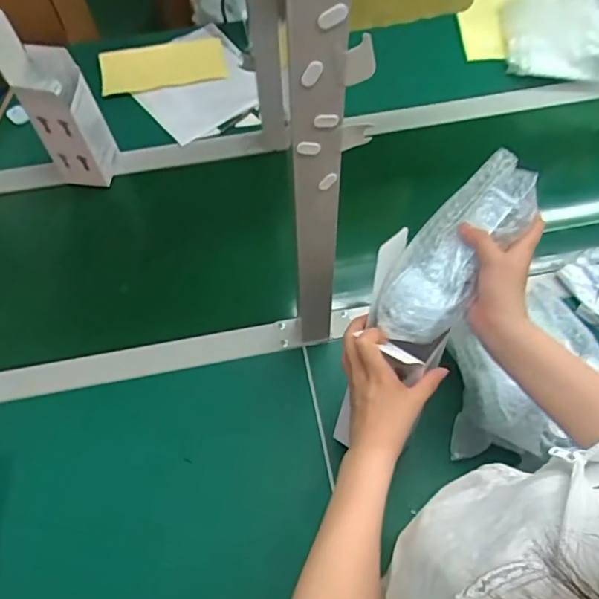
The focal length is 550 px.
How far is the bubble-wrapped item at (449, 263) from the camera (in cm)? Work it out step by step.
Edges: (518, 159), (387, 335)
True span ~ 20.3 cm
Span in pixels = sqrt((518 - 387)**2 + (335 - 159)**2) = 219 px
Distance from the camera = focal length * true span / span in pixels = 550 * 20.3 / 219 = 51.0 cm
